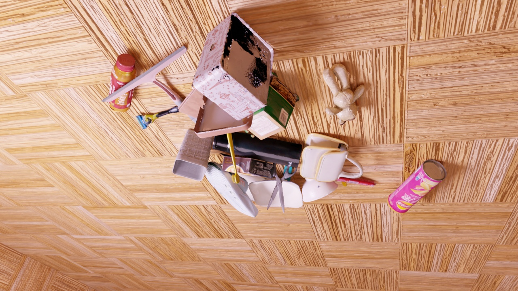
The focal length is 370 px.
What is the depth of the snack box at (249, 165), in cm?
107.3
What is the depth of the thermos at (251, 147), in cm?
105.2
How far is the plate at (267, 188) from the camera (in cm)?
118.7
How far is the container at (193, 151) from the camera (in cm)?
106.8
